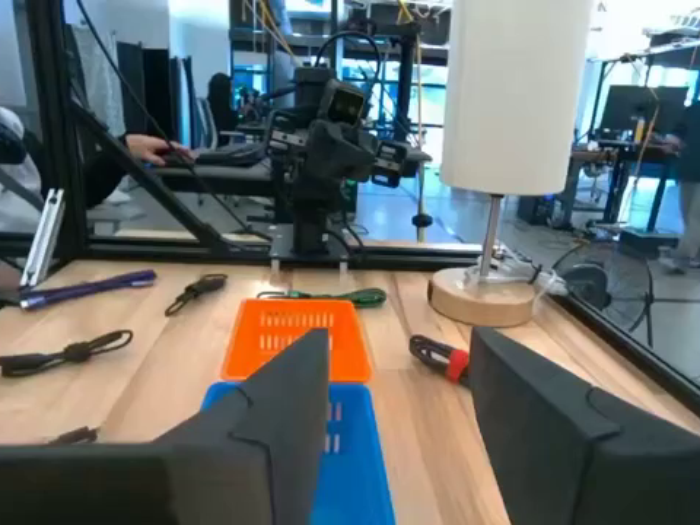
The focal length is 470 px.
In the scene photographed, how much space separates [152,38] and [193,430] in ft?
20.032

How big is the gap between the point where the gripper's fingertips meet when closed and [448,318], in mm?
519

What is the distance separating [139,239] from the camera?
0.785m

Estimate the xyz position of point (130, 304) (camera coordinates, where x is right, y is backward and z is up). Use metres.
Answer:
(-0.272, -0.591, -0.052)

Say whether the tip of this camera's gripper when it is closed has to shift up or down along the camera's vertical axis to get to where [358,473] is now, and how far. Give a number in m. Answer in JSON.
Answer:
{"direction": "down", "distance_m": 0.109}

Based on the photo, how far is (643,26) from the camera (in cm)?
442.6

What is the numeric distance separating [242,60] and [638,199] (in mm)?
4220

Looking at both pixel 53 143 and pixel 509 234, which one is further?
pixel 509 234

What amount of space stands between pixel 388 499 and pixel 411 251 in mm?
607

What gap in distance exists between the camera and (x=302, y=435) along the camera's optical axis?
0.074m

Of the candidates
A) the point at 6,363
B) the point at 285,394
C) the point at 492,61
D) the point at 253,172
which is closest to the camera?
the point at 285,394

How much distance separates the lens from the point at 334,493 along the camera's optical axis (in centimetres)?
28.8

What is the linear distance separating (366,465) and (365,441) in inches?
0.71

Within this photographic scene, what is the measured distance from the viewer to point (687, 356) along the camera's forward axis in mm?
2444

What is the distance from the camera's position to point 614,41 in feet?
14.808

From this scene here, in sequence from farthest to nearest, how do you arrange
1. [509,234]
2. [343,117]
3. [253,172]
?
[509,234]
[253,172]
[343,117]

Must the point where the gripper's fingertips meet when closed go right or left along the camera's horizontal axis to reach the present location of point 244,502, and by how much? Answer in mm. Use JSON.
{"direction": "left", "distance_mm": 24}

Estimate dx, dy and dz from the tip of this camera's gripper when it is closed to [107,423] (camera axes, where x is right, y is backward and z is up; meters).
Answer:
(-0.205, -0.267, -0.109)

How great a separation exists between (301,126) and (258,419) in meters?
0.544

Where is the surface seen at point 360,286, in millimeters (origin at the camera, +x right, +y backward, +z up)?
(17, -701, -36)

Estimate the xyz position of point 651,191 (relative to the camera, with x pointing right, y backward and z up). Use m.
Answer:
(2.835, -4.363, 0.665)

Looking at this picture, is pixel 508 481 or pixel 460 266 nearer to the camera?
pixel 508 481

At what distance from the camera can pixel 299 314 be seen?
482mm

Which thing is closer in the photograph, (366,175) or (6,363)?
(6,363)

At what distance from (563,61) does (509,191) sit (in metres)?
0.147

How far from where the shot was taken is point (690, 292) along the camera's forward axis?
337.9 centimetres

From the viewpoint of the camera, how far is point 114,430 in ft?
1.206
